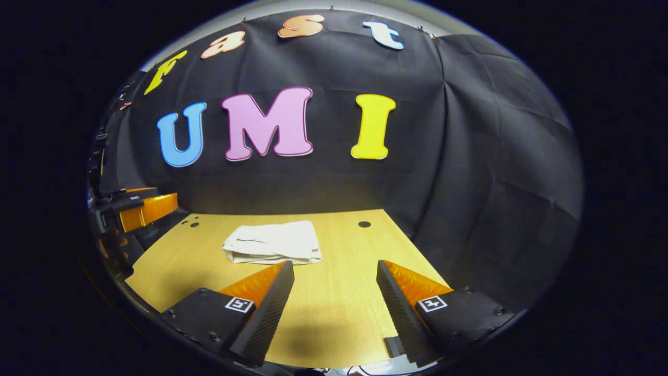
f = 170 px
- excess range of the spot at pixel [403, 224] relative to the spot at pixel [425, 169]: 14.0 centimetres
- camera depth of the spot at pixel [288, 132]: 58.3 centimetres
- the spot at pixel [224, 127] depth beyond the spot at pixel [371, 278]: 9.4 centimetres
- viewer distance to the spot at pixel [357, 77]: 50.1 centimetres
